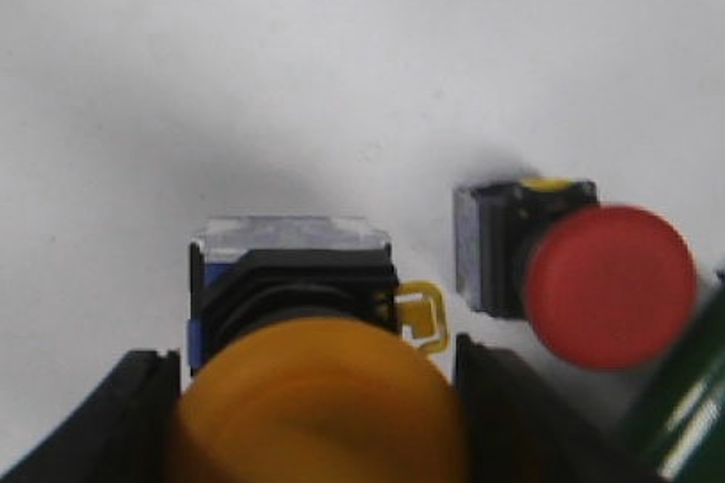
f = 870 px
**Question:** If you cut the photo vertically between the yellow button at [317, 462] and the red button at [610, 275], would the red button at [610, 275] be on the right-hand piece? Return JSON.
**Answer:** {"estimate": "yes"}

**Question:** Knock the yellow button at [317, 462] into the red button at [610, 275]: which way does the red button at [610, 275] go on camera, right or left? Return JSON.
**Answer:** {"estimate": "right"}

